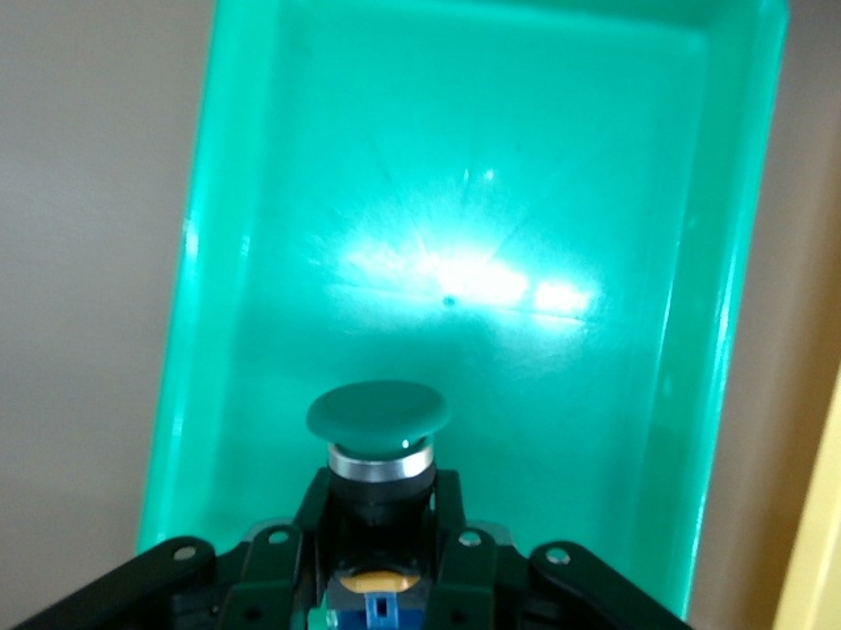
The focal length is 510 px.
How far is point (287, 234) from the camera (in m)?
0.257
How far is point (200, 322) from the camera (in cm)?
24.2
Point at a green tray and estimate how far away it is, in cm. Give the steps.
Location: (486, 202)
Edge pixels: (184, 234), (735, 313)
Apparent size = sqrt((735 - 184)**2 + (313 - 234)**2) = 557 px
True size ~ 25.3 cm
Distance from the camera = focal length * true size / apparent size = 510 * 25.3 / 557 = 23.2 cm
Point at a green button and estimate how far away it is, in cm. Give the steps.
Location: (375, 419)
Edge pixels: (308, 418), (448, 418)
Apparent size = 448 - 308 = 140 px
True size ~ 4.0 cm
Distance from the camera = focal length * true size / apparent size = 510 * 4.0 / 140 = 14.6 cm
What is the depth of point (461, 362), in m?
0.254
